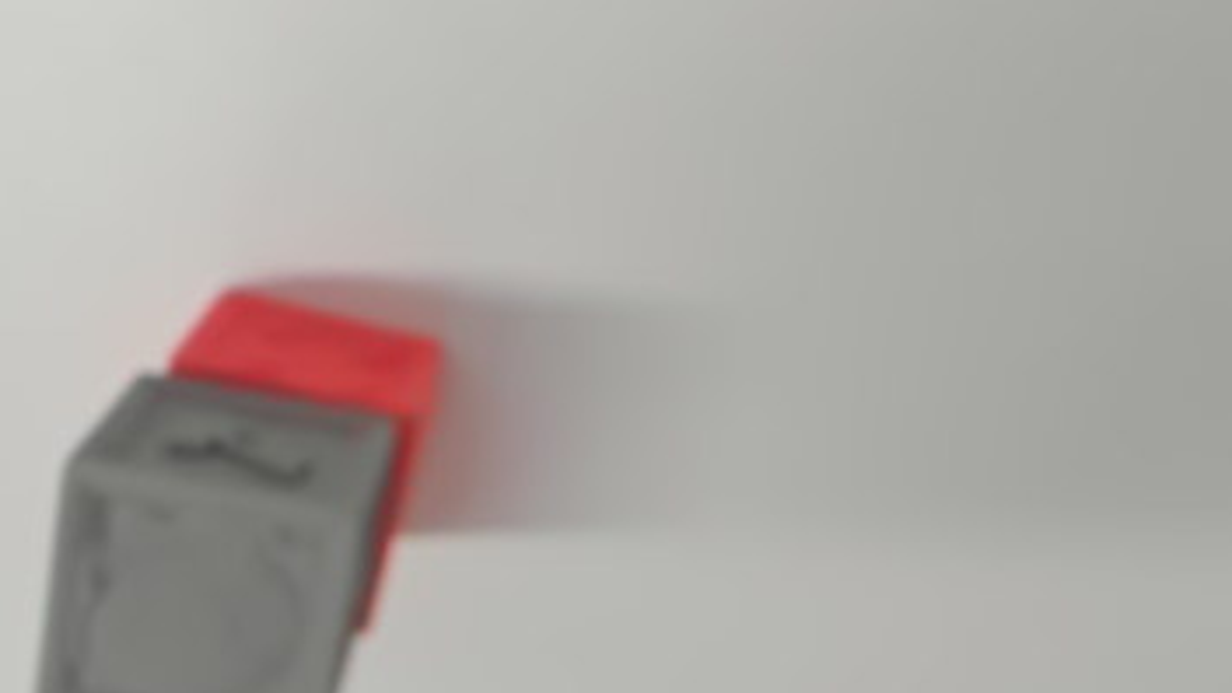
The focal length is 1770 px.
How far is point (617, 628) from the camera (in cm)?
44.7
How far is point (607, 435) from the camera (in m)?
0.43
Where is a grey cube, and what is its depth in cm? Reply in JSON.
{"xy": [218, 505], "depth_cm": 32.7}
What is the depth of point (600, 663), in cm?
45.0
